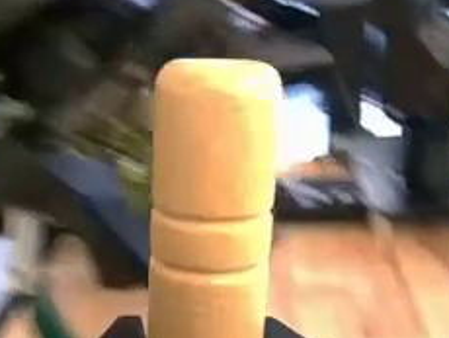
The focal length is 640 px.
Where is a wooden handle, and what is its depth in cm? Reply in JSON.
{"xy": [217, 94], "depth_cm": 7.9}
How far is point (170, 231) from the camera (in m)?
0.09
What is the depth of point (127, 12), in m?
0.22
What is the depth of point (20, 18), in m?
0.21
